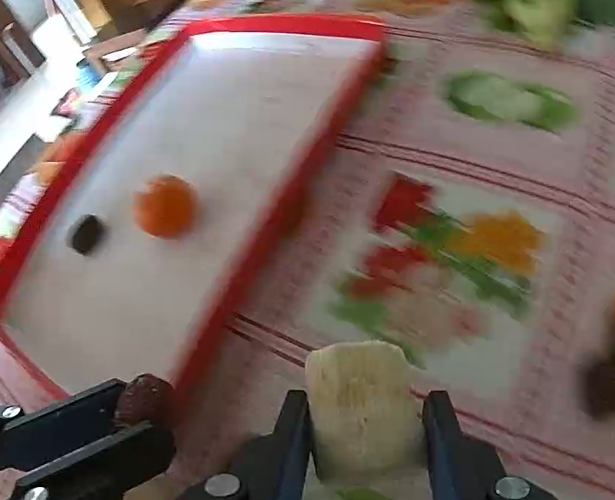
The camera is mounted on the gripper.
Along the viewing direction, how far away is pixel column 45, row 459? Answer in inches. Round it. 5 inches.
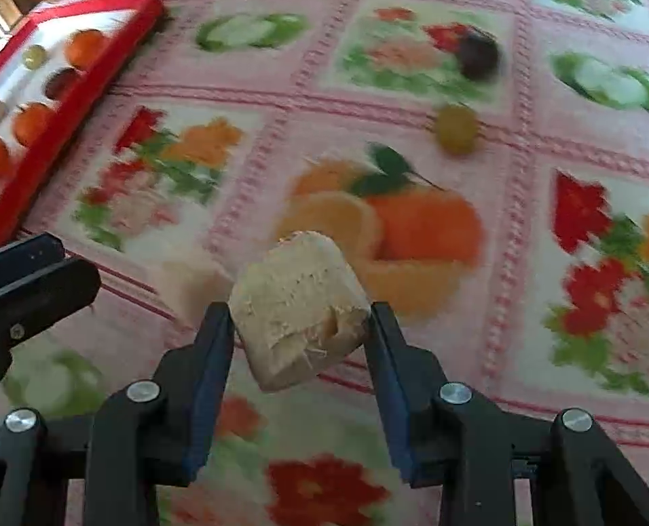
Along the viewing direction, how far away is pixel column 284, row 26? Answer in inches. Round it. 10 inches.
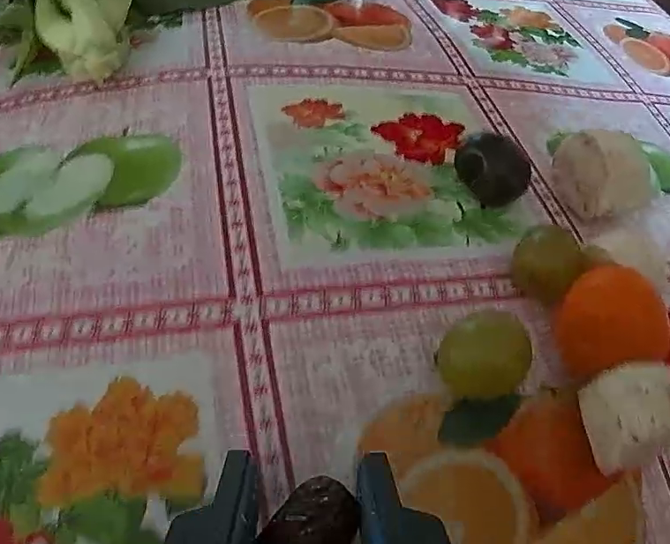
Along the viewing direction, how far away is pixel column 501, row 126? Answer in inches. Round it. 9 inches.
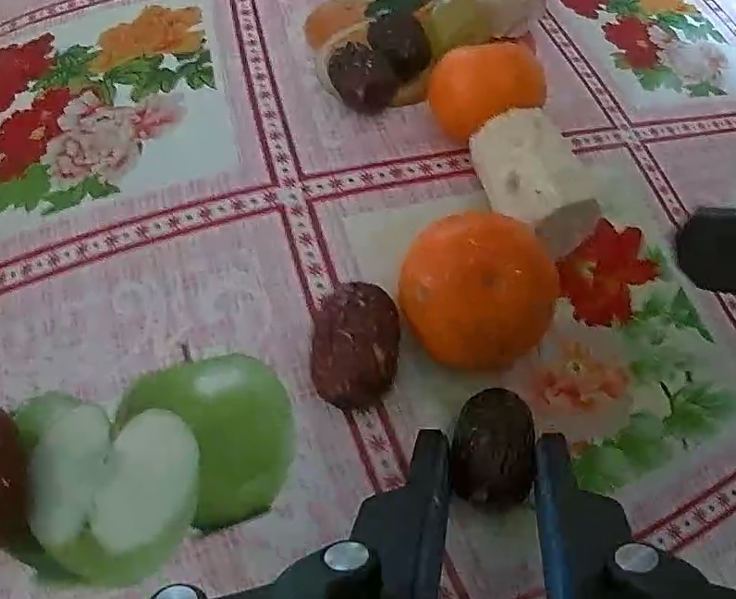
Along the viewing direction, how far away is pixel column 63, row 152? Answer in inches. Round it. 6 inches.
